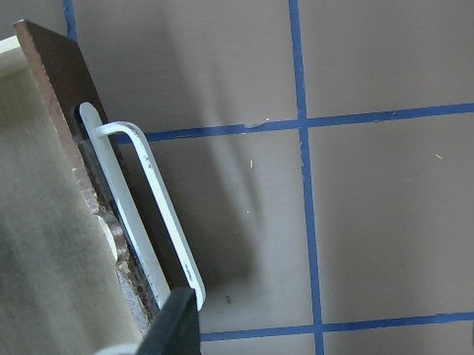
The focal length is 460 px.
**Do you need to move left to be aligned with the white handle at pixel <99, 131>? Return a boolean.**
True

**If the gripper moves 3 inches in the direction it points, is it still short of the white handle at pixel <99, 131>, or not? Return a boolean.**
True

